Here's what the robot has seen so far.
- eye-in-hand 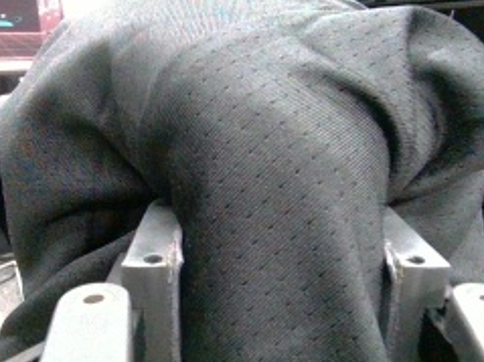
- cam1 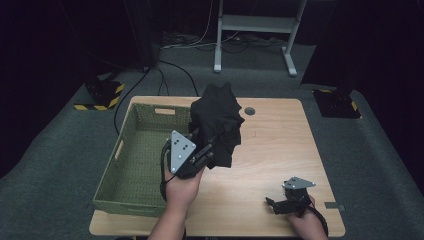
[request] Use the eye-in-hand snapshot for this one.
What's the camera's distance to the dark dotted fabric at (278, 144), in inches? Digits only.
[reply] 3.1
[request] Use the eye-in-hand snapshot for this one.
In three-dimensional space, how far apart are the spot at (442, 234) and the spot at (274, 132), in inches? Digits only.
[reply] 2.3
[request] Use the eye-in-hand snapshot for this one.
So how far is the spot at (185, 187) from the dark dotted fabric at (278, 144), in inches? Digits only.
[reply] 0.8
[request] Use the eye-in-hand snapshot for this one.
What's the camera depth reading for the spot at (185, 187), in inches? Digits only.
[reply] 3.3
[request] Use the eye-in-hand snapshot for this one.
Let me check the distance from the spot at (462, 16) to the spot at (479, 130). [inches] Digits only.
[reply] 52.9
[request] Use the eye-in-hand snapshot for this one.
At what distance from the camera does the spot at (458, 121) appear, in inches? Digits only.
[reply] 3.8
